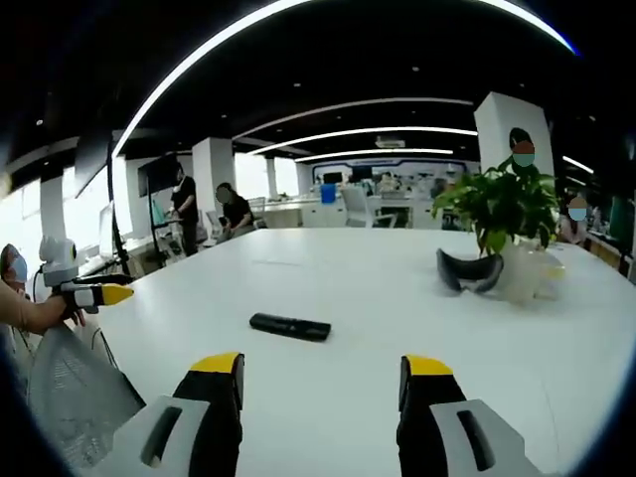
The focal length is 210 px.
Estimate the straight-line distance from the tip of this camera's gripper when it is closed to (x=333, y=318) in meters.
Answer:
0.255

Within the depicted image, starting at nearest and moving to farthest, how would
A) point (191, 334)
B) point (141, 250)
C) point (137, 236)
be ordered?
1. point (191, 334)
2. point (141, 250)
3. point (137, 236)

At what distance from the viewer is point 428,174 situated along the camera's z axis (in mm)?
4662

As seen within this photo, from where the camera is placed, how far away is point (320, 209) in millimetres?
2843

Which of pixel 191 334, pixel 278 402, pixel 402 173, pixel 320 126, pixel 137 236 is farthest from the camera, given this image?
pixel 402 173

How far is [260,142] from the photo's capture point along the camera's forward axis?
4.630 m

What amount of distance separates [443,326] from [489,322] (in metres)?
0.099

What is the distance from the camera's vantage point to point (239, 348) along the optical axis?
0.999 feet

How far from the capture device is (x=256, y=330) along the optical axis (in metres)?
0.351

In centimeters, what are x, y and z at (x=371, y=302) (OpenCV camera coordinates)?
(10.7, 9.7, 41.3)

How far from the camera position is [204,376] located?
73 mm

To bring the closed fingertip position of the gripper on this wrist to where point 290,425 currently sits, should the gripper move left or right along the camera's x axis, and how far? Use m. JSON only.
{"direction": "left", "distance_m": 0.042}

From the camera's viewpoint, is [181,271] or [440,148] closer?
[181,271]

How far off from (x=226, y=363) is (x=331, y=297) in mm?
372

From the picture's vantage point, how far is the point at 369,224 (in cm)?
209.4

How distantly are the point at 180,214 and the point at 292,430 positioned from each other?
270.4cm

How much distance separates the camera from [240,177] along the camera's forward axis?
15.696 ft

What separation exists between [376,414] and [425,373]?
155 mm

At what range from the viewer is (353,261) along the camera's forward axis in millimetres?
651

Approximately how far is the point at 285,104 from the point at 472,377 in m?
3.683

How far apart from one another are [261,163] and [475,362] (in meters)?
5.960

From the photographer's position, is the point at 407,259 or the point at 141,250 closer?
the point at 407,259

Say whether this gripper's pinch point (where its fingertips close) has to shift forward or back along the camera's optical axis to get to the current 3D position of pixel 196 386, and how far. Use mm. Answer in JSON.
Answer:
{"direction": "back", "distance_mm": 63}

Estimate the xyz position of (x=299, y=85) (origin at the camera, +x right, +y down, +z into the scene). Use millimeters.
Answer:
(-258, -2288, 2158)

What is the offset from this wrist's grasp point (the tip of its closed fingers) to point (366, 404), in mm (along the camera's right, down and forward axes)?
(43, 117, 66)

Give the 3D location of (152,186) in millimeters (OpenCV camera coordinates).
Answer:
(-1524, -631, 1408)

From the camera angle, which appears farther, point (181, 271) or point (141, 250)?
point (141, 250)
